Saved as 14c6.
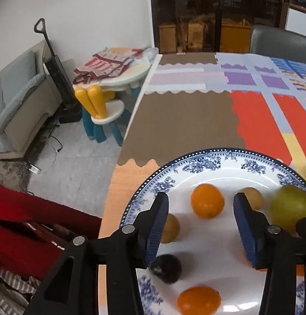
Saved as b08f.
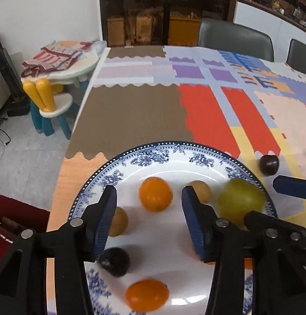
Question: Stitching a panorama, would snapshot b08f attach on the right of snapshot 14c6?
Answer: yes

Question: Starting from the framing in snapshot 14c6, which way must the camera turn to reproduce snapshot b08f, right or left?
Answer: right

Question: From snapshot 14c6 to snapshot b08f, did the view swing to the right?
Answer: yes

